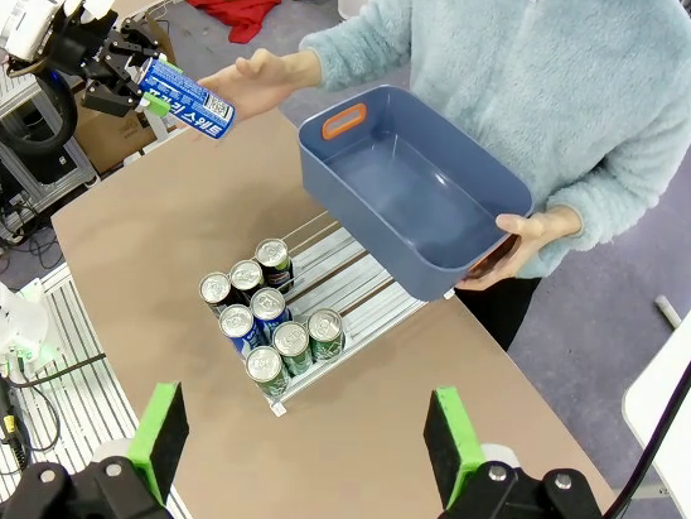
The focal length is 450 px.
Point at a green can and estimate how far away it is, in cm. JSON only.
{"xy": [325, 325], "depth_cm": 64.5}
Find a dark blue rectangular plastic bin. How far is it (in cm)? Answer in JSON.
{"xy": [418, 192], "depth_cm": 61.4}
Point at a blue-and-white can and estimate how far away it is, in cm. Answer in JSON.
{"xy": [196, 106], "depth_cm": 51.9}
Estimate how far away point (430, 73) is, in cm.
64.3
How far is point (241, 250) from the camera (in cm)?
87.7
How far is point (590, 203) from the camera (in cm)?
52.2
